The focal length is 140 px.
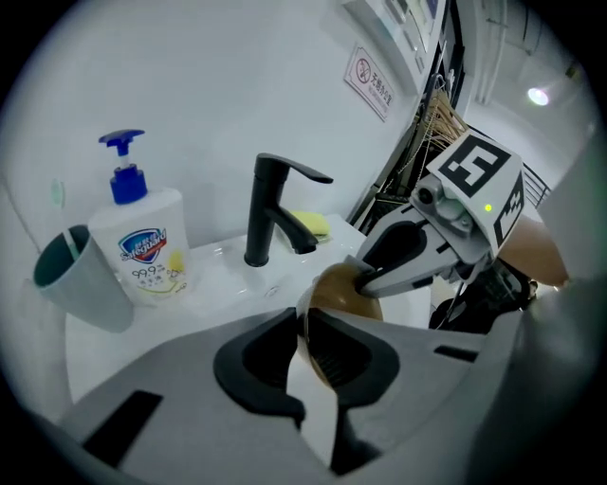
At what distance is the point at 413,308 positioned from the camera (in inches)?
10.67

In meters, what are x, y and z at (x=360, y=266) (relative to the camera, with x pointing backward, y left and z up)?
(-0.144, -0.064, -0.029)

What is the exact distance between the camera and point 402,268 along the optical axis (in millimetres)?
115

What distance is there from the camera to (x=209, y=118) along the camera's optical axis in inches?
5.75

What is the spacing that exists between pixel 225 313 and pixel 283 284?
4.14 inches

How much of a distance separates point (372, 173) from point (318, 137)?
336 millimetres

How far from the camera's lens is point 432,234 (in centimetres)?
10.9

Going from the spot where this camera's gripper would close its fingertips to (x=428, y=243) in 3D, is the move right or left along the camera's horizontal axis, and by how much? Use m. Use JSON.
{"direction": "right", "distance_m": 0.111}

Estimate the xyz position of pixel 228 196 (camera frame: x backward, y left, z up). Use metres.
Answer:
(-0.240, 0.133, 0.079)

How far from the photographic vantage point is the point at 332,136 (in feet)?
0.984

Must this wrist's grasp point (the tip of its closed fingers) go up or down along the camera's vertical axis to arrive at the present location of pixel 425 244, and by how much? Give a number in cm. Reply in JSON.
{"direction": "up", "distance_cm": 4.9}

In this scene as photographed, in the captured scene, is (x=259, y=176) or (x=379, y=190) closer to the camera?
(x=259, y=176)

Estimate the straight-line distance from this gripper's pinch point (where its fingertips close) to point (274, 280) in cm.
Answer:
14.5

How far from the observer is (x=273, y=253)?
0.283m

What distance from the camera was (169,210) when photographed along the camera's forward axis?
100 millimetres

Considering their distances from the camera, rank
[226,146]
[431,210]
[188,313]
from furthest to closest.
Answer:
[226,146] > [188,313] > [431,210]

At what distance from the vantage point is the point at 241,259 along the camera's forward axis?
24.6cm

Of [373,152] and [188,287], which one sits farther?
[373,152]

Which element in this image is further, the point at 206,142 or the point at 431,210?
the point at 206,142

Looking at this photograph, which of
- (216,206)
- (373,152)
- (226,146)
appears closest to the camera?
(226,146)

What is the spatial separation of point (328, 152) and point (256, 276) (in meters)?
0.330

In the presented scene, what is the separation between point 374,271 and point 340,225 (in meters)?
0.328

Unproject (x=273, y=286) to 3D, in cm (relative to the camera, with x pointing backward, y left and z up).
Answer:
(-23.5, 4.7, -8.0)

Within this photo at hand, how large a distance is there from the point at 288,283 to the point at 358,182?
0.443m

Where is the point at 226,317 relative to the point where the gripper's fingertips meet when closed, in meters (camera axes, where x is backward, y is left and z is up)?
(-0.063, 0.112, -0.056)

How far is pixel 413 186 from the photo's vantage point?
0.497 meters

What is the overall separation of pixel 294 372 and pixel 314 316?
17.3 cm
